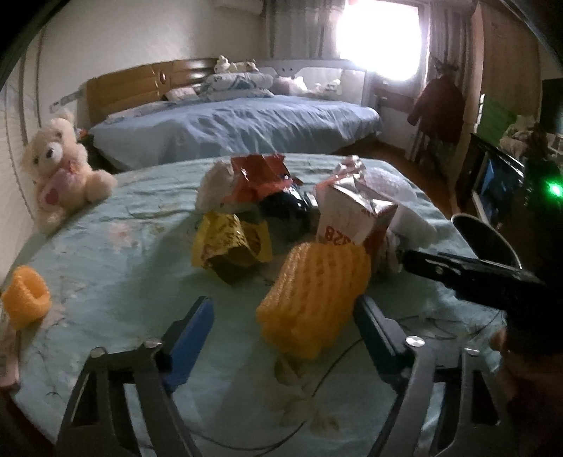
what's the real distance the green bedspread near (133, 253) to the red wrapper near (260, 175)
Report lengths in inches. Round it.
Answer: approximately 7 inches
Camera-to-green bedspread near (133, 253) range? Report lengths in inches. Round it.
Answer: approximately 8 inches
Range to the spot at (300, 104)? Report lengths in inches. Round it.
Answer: approximately 34 inches
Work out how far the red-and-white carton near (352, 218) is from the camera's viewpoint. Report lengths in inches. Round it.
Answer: approximately 7 inches
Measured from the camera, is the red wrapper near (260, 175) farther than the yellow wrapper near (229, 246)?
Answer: yes
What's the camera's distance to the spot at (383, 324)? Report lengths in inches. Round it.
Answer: approximately 3 inches
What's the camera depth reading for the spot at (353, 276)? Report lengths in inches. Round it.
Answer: approximately 6 inches
